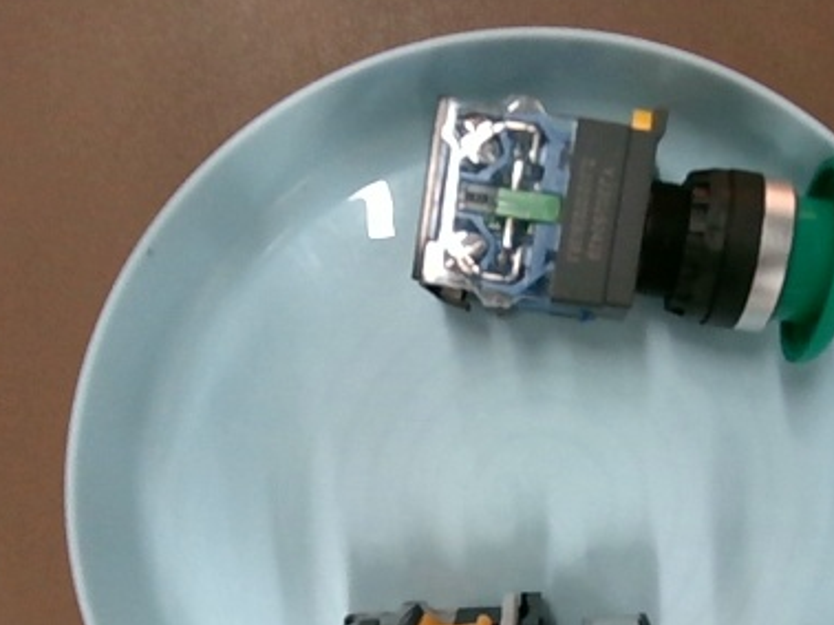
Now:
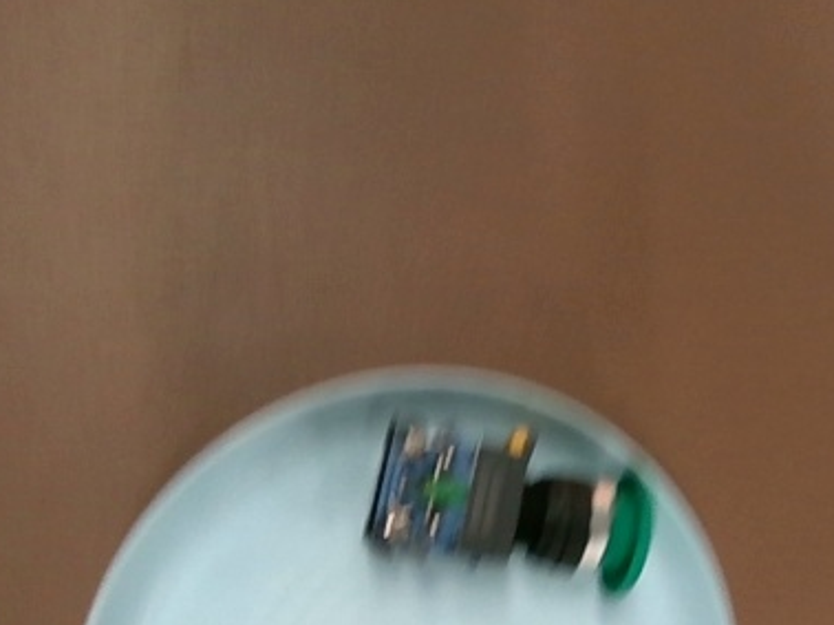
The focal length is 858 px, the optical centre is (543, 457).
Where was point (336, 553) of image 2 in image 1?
[403, 316]
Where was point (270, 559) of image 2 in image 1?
[316, 329]
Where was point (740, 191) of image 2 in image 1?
out of view
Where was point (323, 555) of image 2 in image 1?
[385, 320]
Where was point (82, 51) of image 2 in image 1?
out of view
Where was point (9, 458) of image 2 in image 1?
out of view
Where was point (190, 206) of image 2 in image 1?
out of view
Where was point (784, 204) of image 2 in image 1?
out of view
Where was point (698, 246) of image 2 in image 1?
out of view
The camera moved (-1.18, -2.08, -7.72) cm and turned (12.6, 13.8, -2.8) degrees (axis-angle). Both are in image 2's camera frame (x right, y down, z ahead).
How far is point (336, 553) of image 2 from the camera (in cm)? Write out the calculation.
In image 1: (403, 316)
Lens distortion: small
With the camera's turn undone = (403, 316) rotated by (-12.6, -13.8, 2.8) degrees = (183, 491)
Parallax in x = 183 − 336 = -153 px
Pixels from centre = 183 − 543 = -360 px
Depth = (focal length × move right − pixels from centre × move ahead) ÷ parallax = (858 × (-1.18) − (-360) × (-7.72)) ÷ (-153) = (-1012.44 − 2779.2) ÷ (-153) = -3791.64 ÷ (-153) = 24.8 cm
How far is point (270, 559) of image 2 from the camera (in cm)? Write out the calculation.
In image 1: (316, 329)
Lens distortion: small
With the camera's turn undone = (316, 329) rotated by (-12.6, -13.8, 2.8) degrees = (81, 499)
Parallax in x = 81 − 270 = -189 px
Pixels from centre = 81 − 543 = -462 px
Depth = (focal length × move right − pixels from centre × move ahead) ÷ parallax = (858 × (-1.18) − (-462) × (-7.72)) ÷ (-189) = (-1012.44 − 3566.64) ÷ (-189) = -4579.08 ÷ (-189) = 24.2 cm
